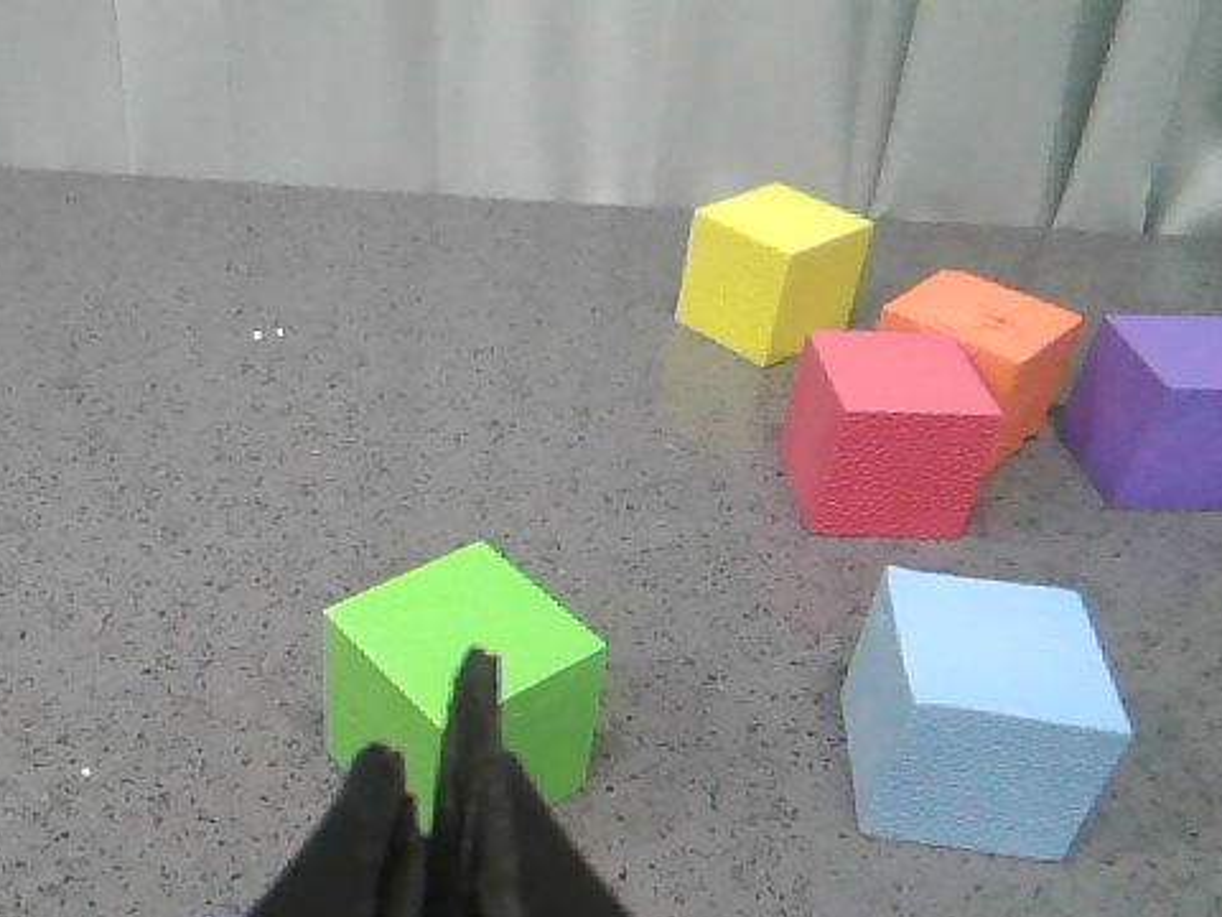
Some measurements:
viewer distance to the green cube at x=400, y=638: 357 millimeters.
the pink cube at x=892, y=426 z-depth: 467 millimeters.
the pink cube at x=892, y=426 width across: 83 millimeters.
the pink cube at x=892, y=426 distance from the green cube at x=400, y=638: 222 millimeters.
